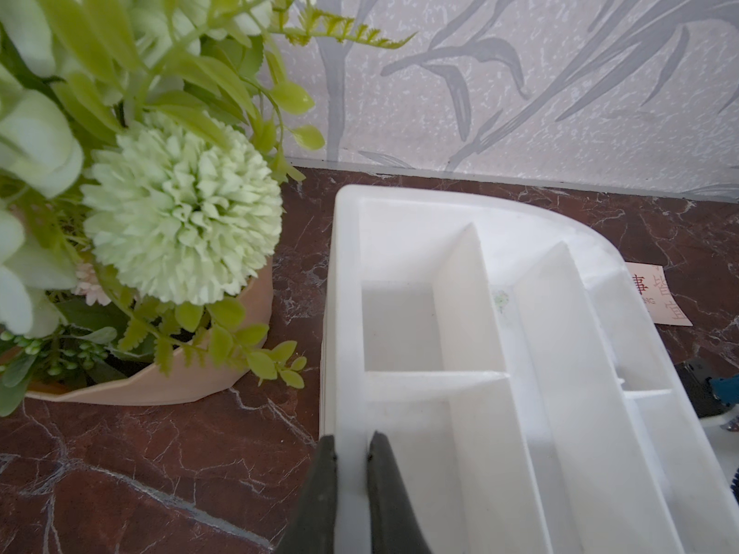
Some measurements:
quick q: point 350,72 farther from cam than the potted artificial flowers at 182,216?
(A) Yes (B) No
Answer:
A
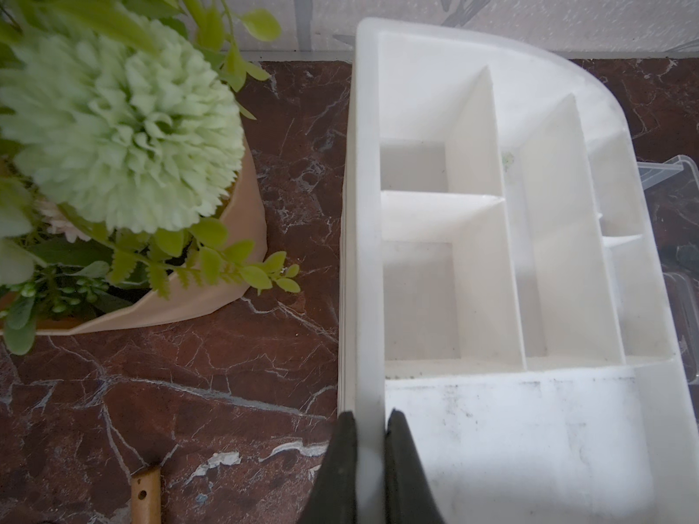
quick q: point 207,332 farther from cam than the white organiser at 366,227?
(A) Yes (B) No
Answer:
A
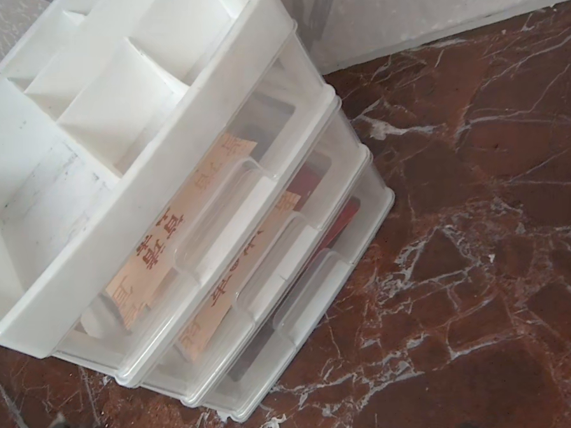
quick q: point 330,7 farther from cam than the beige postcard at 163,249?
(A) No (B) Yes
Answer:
B
